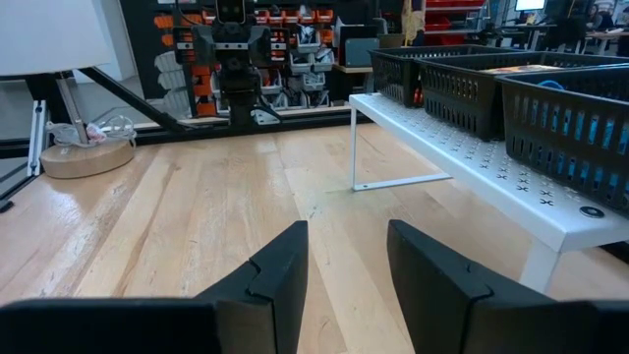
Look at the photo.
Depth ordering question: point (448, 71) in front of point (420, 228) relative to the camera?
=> Yes.
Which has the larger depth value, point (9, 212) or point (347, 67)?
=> Point (347, 67).
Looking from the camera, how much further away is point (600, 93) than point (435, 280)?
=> 0.148 meters.
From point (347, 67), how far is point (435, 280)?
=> 2.504 meters.
